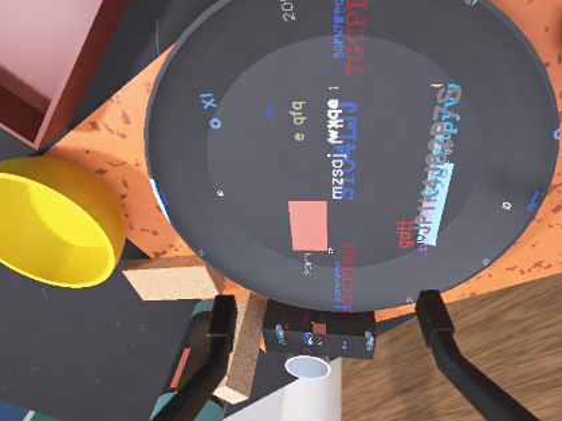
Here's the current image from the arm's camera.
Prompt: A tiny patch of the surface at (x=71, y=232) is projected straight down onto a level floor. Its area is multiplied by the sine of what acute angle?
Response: 90°

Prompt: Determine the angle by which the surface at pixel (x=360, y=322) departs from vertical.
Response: 0°

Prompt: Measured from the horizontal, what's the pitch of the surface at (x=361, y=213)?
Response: 0°

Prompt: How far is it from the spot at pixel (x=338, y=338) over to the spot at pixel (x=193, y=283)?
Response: 13.9 centimeters

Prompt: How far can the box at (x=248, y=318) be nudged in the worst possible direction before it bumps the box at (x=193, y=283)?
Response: 2.1 centimeters

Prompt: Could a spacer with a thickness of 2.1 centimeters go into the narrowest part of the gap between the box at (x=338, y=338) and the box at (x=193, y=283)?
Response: Yes

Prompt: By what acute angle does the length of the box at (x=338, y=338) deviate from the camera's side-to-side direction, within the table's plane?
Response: 4°

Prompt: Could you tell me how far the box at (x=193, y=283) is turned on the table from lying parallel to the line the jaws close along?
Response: 11°

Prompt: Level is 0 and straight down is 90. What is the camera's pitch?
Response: 50°

